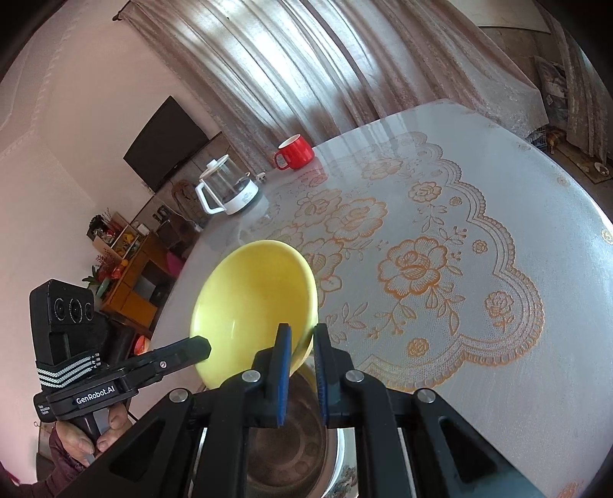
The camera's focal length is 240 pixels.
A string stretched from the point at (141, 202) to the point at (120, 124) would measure 1.05m.
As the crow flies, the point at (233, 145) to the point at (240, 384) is 2.05m.
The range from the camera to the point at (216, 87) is 1.35m.
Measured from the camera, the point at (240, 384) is 0.08m away.
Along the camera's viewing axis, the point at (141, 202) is 2.36m out.
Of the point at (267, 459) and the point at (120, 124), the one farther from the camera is the point at (120, 124).
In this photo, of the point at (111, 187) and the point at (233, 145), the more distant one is the point at (111, 187).
